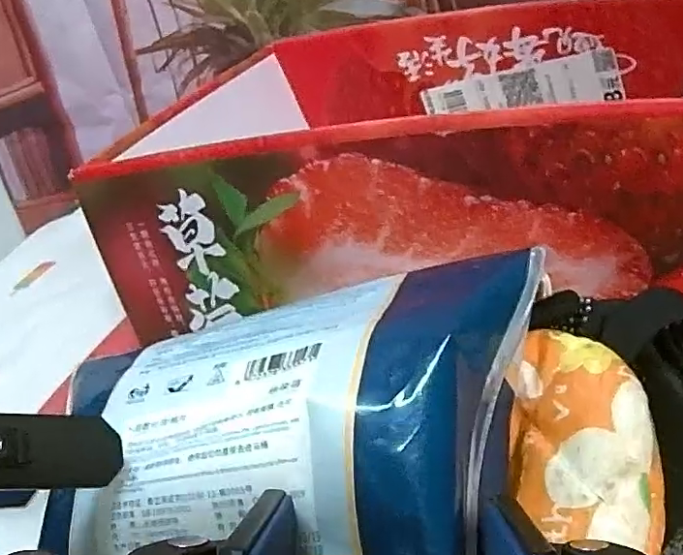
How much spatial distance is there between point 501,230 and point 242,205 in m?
0.110

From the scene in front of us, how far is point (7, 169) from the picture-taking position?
3.602 feet

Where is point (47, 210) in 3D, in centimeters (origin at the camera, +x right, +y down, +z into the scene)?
(-47.7, -11.5, 111.0)

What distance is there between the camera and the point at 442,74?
1.607 feet

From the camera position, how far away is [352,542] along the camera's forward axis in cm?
13.5

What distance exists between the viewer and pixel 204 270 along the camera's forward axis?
0.337 m

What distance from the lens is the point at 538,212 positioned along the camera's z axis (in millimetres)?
263

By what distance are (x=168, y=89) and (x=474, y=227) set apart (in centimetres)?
72.7

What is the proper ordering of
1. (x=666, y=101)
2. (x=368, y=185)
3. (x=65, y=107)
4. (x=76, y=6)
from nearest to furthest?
(x=666, y=101) → (x=368, y=185) → (x=76, y=6) → (x=65, y=107)

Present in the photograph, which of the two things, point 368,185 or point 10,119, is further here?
point 10,119

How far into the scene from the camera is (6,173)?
3.625 feet

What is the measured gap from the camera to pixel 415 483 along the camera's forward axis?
0.131 m

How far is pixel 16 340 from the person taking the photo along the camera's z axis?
0.516 m

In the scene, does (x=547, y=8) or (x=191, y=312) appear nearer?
(x=191, y=312)

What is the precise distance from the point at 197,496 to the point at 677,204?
0.630ft

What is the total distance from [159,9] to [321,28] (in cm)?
22.1

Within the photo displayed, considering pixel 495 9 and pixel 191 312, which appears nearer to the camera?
pixel 191 312

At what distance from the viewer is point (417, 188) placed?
276 mm

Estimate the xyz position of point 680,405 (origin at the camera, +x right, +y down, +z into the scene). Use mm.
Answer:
(101, 37, 197)

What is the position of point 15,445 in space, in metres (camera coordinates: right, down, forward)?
(-0.072, 0.035, 0.146)

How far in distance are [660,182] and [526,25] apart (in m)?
0.251

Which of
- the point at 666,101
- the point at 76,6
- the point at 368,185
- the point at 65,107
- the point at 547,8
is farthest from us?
the point at 65,107

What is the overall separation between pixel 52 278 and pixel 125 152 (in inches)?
10.66
